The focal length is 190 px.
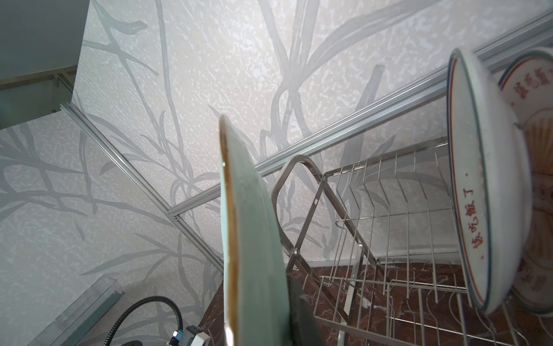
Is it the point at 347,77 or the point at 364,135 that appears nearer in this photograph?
the point at 347,77

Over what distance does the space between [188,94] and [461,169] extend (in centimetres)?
57.8

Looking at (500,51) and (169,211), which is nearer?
(500,51)

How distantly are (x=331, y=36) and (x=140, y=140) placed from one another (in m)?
0.707

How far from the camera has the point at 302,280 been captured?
66.3 cm

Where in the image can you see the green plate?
(251, 239)

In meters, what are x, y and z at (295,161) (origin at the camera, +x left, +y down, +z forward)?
(-0.047, -0.022, 0.344)

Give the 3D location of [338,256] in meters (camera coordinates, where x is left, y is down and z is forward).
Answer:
(-0.231, 0.255, 0.650)

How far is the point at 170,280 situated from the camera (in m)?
0.852

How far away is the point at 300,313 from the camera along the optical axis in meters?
0.069

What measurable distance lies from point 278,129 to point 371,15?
26.2 centimetres

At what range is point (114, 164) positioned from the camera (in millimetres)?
822

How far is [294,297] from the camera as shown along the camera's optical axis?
0.077m

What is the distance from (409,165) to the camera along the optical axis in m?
0.415

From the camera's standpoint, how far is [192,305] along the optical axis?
887 mm

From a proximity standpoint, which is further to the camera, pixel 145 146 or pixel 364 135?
pixel 145 146

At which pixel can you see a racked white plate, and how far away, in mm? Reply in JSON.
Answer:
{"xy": [472, 210], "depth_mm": 217}

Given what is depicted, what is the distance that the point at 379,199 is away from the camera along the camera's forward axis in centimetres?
48.7

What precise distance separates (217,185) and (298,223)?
12.15 inches
